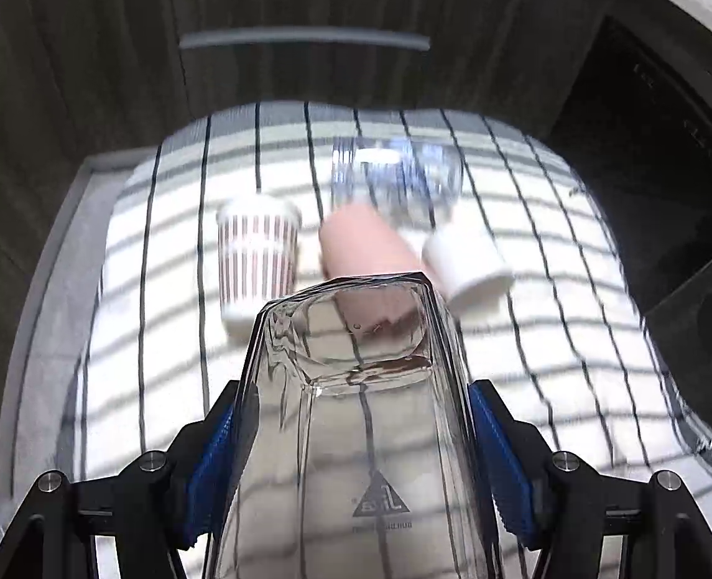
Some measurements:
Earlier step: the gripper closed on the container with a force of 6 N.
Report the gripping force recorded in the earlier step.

6 N

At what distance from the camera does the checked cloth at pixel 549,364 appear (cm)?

31.3

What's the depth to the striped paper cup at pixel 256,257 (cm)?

27.0

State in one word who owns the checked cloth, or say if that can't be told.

Unknown

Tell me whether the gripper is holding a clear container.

Yes, the gripper is holding a clear container.

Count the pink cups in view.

One pink cup.

